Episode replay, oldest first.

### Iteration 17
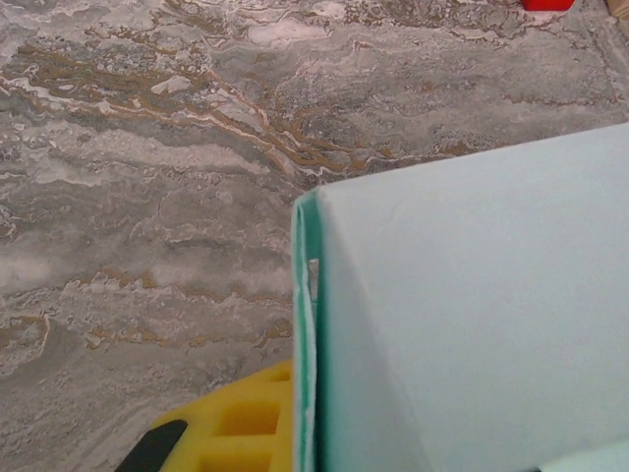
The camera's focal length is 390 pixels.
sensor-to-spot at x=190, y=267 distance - 14.3 centimetres
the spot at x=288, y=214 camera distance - 15.7 centimetres
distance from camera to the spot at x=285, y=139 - 16.9 centimetres
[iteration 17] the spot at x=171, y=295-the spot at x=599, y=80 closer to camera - the spot at x=171, y=295
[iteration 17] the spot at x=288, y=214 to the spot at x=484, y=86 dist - 13.1 centimetres

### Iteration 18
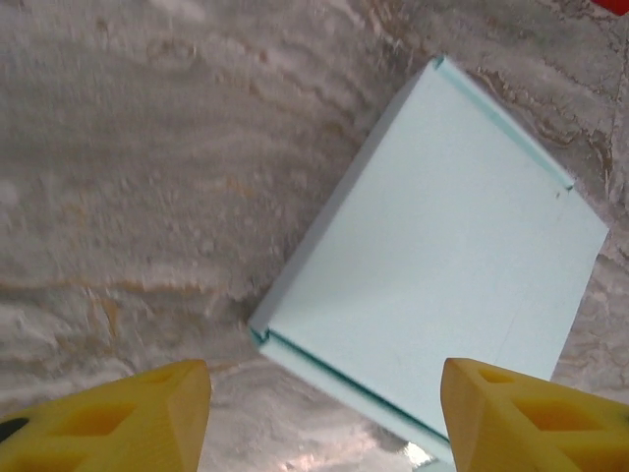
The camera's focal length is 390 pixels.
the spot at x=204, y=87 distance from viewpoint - 18.5 centimetres
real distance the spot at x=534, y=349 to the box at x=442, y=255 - 7.1 centimetres
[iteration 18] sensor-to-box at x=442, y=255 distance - 17.1 centimetres
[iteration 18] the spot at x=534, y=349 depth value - 18.7 centimetres

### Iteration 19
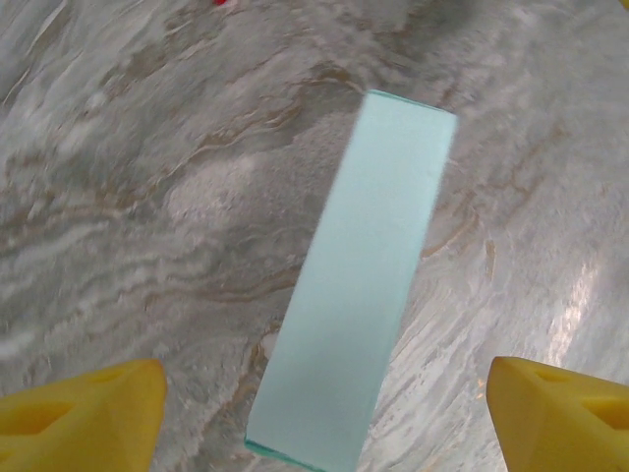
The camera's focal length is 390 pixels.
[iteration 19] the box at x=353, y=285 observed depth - 14.7 centimetres
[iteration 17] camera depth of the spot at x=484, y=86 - 20.3 centimetres
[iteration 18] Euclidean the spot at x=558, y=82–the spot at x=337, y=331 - 24.3 centimetres
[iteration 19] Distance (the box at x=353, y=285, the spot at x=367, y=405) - 4.3 centimetres
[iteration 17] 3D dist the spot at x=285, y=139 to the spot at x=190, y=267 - 6.9 centimetres
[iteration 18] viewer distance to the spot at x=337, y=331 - 15.3 centimetres
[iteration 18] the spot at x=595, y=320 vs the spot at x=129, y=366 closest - the spot at x=129, y=366
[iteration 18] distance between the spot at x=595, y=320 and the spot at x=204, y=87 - 28.4 centimetres
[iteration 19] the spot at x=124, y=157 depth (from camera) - 28.6 centimetres
